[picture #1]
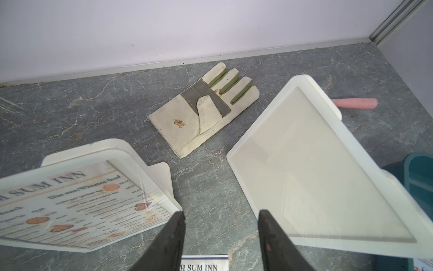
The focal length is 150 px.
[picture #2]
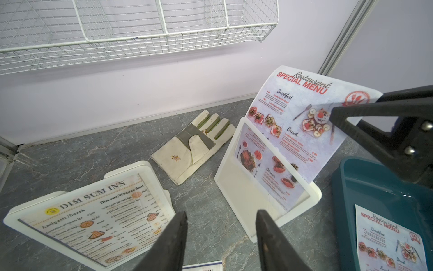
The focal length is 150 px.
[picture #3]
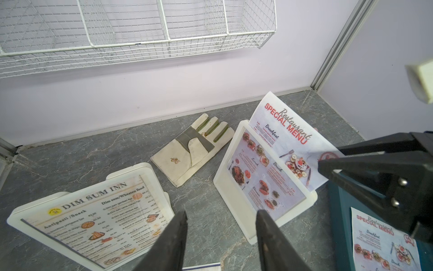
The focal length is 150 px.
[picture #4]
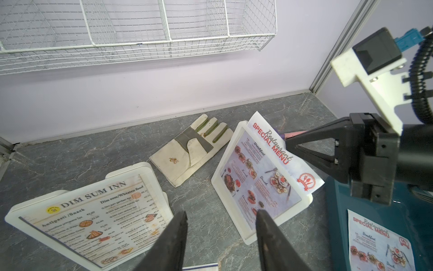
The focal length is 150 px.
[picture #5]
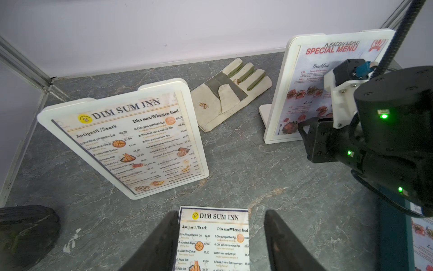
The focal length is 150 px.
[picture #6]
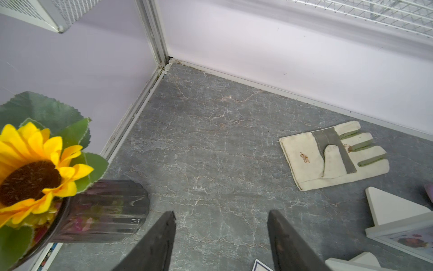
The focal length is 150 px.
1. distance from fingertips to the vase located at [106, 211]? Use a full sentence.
The vase located at [106, 211] lies roughly 9.7 in from the fingertips.
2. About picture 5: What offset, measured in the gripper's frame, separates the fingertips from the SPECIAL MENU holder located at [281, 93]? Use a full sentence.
The displacement from the fingertips to the SPECIAL MENU holder located at [281, 93] in the end-effector frame is 4.6 in right, 0.9 in up and 8.5 in forward.
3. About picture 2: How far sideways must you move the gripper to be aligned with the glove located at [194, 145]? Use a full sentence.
Seen from the wrist camera, the glove located at [194, 145] is offset from the fingertips by 3.0 in left.
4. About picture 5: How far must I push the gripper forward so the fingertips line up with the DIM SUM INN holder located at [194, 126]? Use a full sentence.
The along-axis distance from the fingertips to the DIM SUM INN holder located at [194, 126] works out to 5.9 in.
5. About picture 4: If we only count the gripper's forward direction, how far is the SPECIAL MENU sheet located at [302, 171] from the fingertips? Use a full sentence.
The forward offset of the SPECIAL MENU sheet located at [302, 171] from the gripper's fingertips along the gripper's axis is 3.9 in.
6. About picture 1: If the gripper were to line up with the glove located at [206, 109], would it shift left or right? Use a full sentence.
To reach the glove located at [206, 109], the hand has to go left.
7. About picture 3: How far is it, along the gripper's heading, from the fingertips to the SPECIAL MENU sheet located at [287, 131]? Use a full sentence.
The axial distance from the jaws to the SPECIAL MENU sheet located at [287, 131] is 4.8 in.
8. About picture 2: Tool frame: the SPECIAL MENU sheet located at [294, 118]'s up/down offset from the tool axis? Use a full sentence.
In the eye-in-hand camera, the up/down gap between the gripper's aim and the SPECIAL MENU sheet located at [294, 118] is 0.5 in up.
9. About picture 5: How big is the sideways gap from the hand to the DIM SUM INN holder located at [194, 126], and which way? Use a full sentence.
To line the gripper up with the DIM SUM INN holder located at [194, 126], it needs to move 1.5 in left.
